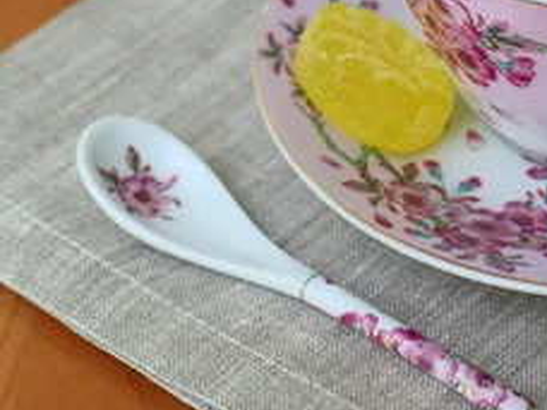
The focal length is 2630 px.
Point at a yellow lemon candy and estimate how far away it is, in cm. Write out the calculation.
Position in the image: (373, 80)
Edges: (308, 27), (442, 133)
Size in the image = sqrt((442 - 308)^2 + (133 - 27)^2) = 171 px
Real size: about 3.6 cm
Depth = focal length * real size / size in the image = 2630 * 3.6 / 171 = 55.4 cm
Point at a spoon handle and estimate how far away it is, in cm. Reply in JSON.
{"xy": [464, 382], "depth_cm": 51.8}
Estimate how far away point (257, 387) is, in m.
0.523
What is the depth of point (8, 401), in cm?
53.0
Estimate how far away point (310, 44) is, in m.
0.566
